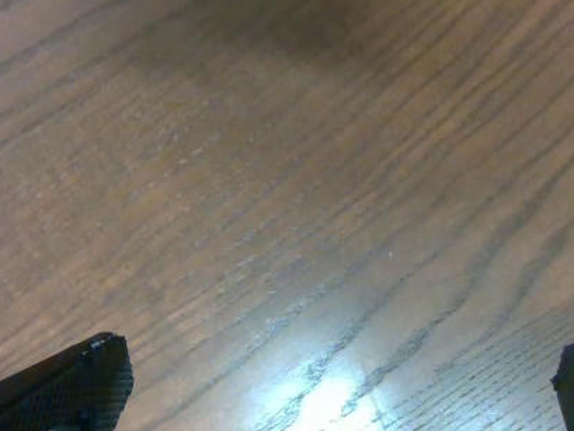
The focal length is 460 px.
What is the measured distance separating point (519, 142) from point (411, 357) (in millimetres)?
107

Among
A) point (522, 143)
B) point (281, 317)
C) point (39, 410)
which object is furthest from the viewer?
point (281, 317)

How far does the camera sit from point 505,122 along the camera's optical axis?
0.609 ft

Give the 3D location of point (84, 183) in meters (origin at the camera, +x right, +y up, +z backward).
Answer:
(-0.088, 0.014, -0.212)

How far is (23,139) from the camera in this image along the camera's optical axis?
0.700ft

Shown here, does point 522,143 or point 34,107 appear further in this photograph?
point 34,107

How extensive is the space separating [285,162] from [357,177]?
3.2 centimetres

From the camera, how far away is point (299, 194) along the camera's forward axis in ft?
0.659

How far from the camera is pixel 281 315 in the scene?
20.9 centimetres

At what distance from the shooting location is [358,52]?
0.190m

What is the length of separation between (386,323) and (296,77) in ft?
0.379

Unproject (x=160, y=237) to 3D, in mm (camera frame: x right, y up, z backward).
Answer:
(-56, -10, -211)

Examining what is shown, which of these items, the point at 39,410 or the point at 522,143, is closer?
the point at 39,410

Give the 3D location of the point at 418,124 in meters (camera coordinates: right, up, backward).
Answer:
(0.057, 0.039, -0.190)

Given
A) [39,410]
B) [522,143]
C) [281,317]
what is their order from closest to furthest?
[39,410]
[522,143]
[281,317]

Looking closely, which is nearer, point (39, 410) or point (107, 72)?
point (39, 410)

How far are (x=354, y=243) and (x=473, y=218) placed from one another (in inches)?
2.12

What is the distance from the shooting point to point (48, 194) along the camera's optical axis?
215 millimetres

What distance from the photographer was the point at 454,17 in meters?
0.183

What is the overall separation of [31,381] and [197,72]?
149mm

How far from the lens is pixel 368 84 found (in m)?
0.191

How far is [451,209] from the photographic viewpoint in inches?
7.61

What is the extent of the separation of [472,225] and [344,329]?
7.4cm
